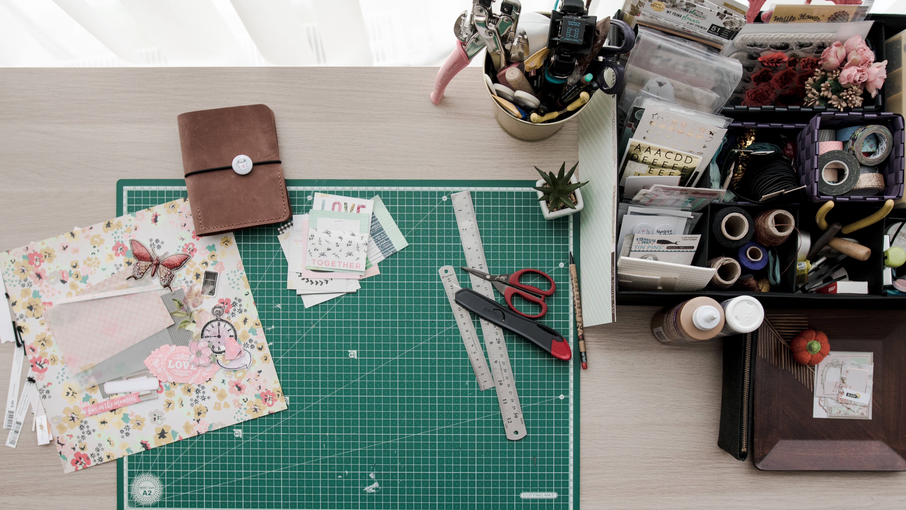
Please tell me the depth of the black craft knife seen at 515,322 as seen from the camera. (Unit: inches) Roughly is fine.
29

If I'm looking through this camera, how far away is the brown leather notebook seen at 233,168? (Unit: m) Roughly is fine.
0.71

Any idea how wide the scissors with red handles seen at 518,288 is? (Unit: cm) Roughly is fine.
6

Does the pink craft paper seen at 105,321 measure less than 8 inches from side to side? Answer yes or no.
Yes.

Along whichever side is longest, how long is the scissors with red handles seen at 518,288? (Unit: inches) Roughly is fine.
5

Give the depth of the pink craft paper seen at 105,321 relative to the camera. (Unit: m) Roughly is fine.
0.73

